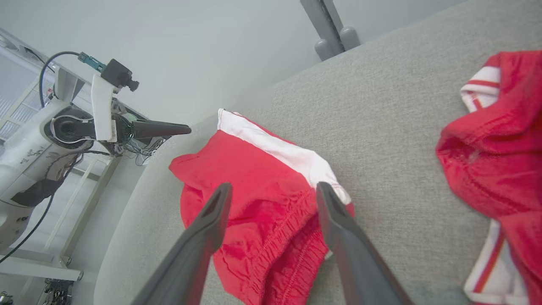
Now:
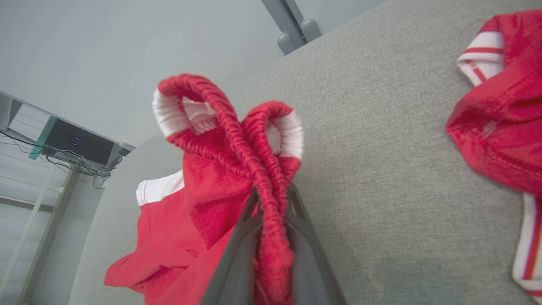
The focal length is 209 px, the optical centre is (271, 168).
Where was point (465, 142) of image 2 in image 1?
[451, 166]
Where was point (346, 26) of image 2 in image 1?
[375, 42]
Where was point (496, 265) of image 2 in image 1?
[453, 277]
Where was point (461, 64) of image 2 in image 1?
[463, 94]
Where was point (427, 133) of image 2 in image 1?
[420, 153]
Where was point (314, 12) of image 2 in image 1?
[356, 20]
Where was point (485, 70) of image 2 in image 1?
[483, 101]
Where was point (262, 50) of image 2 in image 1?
[299, 54]
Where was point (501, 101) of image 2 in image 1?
[478, 133]
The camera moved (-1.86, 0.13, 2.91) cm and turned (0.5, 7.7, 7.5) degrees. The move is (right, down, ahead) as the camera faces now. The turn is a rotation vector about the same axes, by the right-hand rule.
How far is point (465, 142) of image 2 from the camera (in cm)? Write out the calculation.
Same point in image 1: (451, 166)
Lens distortion: too large to triangulate
Estimated depth ≈ 12.5 cm
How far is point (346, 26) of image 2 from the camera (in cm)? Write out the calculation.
Same point in image 1: (375, 42)
Lens distortion: small
Corrected for the turn = (375, 42) rotated by (-0.5, -7.7, -7.5) degrees = (326, 41)
Disparity in x = 326 − 346 = -20 px
Pixels from centre = 326 − 271 = 55 px
Depth = (focal length × move right − pixels from centre × move ahead) / disparity = (209 × (-1.86) − 55 × 2.91) / (-20) = (-388.74 − 160.05) / (-20) = -548.79 / (-20) = 27.4 cm
